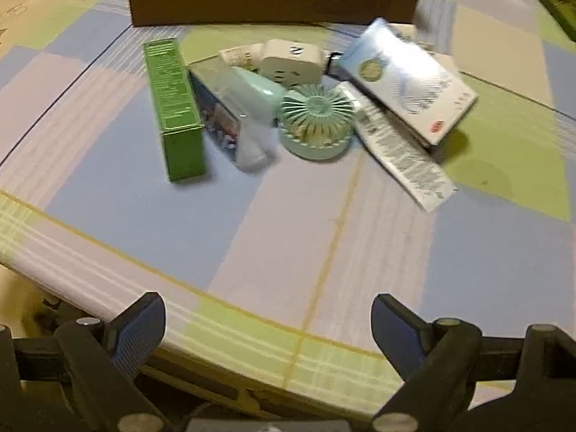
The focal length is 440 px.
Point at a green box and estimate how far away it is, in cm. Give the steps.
Position in the image: (174, 108)
Endpoints: (155, 114), (197, 105)
Size in pixels = √((197 − 155)² + (114 − 105)²) = 43 px
Actual size ≈ 3.1 cm
Distance from the camera = focal length × actual size / size in pixels = 440 × 3.1 / 43 = 31.7 cm
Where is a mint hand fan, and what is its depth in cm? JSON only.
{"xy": [314, 119], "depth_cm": 35.4}
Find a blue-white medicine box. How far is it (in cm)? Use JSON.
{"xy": [408, 85], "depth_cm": 36.2}
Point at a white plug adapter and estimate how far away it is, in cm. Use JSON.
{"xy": [294, 59], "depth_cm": 37.9}
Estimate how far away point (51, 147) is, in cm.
35.4
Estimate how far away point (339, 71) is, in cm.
38.5
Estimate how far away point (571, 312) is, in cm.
30.1
